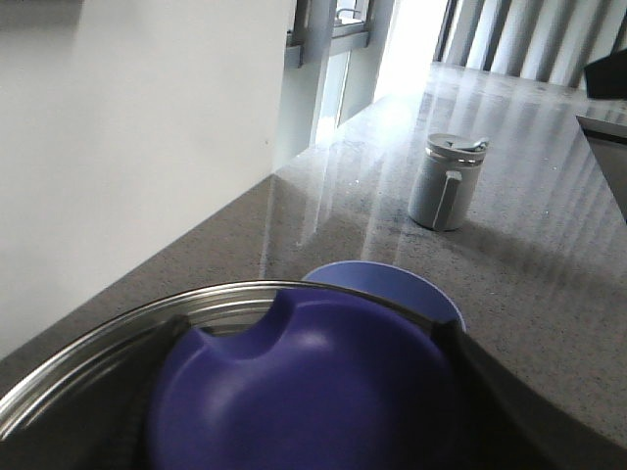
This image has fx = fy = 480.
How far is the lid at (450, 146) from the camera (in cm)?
65.4
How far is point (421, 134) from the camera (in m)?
1.11
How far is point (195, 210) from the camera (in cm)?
58.8
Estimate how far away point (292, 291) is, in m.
0.10
